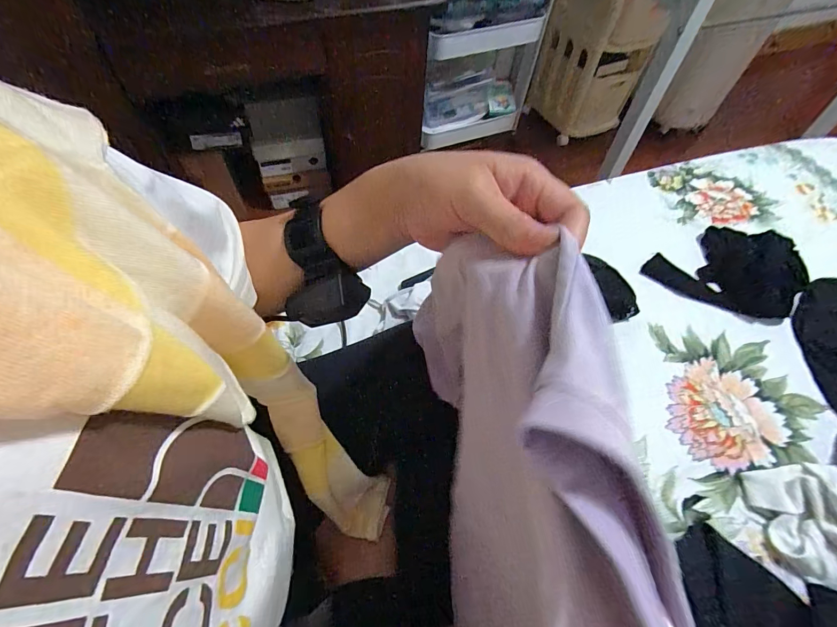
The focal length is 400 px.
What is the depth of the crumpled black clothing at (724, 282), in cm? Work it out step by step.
Endpoints: (643, 263), (791, 312)
Physical size ≈ 26.5 cm
Size in pixels = sqrt((791 - 643)^2 + (312 - 263)^2) = 156 px
Depth = focal length * physical size / size in pixels = 400 * 26.5 / 156 = 67.9 cm
